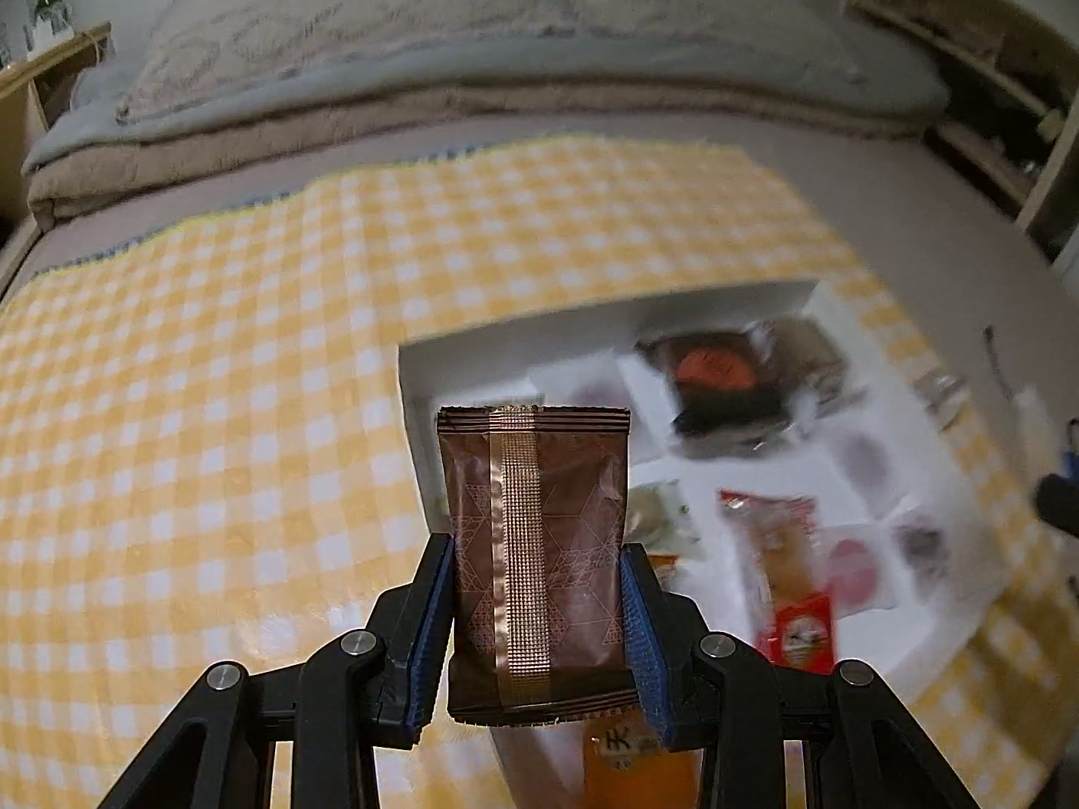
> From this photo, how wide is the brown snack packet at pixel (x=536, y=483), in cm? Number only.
4
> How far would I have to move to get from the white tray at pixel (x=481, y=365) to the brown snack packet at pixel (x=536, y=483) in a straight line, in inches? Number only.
8
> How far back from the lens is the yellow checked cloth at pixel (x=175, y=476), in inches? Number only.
10
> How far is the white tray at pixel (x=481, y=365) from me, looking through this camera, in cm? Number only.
30
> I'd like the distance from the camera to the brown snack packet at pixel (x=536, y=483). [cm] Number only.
11
